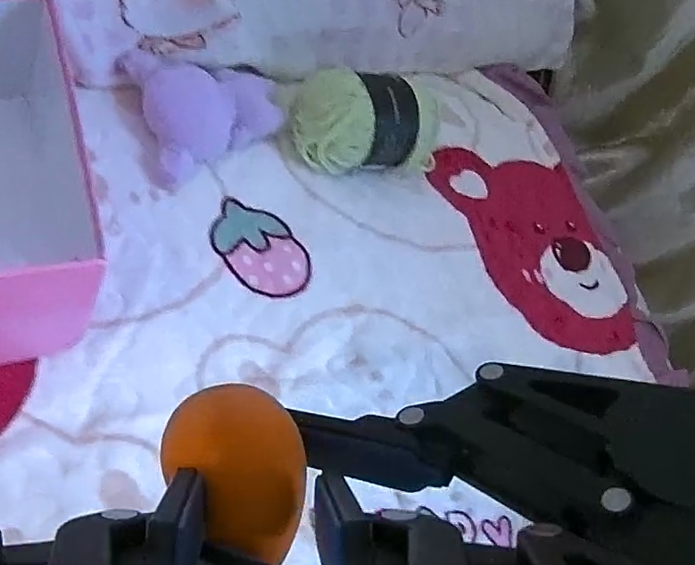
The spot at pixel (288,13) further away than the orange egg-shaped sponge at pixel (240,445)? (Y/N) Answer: Y
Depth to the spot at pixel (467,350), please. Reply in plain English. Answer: Somewhere near 49.5 centimeters.
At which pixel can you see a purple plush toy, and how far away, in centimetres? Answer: (195,111), 44.6 centimeters
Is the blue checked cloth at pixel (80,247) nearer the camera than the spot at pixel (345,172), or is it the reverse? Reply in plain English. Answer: I can't answer that: there isn't a blue checked cloth in the photo.
